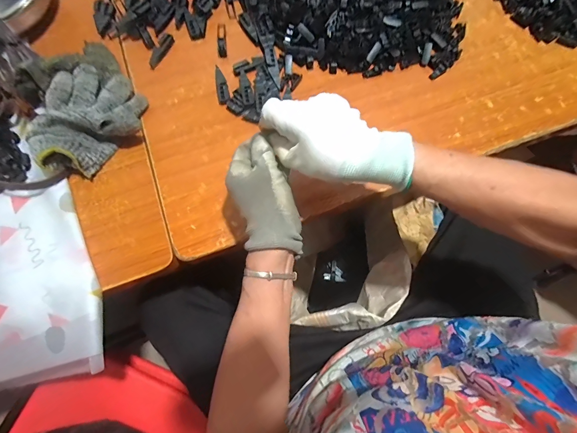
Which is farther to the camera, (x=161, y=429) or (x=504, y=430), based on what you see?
(x=161, y=429)

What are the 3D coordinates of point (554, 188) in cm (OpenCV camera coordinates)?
(22.5, -2.4, 25.7)

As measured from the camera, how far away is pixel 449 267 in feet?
1.705

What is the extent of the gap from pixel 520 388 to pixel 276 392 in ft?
0.656

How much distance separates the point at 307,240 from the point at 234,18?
1.558 ft

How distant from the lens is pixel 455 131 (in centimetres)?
43.6

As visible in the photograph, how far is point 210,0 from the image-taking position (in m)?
0.492

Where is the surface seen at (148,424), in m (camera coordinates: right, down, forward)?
(-0.223, 0.331, 0.481)

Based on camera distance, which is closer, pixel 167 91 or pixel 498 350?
pixel 498 350

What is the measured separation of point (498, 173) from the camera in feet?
0.893

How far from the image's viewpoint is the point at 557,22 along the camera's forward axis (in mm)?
474

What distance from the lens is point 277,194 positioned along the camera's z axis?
0.982ft

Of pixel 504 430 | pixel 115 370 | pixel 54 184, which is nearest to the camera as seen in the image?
pixel 504 430

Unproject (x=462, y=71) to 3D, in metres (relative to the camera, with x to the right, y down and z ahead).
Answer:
(0.265, -0.221, 0.462)

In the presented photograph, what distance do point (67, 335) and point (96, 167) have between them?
212 millimetres

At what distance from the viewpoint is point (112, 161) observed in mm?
421

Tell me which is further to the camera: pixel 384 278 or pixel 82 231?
pixel 384 278

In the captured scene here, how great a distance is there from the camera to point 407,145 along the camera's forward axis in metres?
0.282

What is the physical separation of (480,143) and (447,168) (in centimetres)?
20.4

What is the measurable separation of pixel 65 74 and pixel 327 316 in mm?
503

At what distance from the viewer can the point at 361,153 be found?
0.946 ft

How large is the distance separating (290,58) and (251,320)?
38.7 centimetres

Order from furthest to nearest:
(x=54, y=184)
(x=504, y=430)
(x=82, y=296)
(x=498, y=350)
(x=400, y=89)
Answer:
(x=400, y=89) → (x=54, y=184) → (x=82, y=296) → (x=498, y=350) → (x=504, y=430)
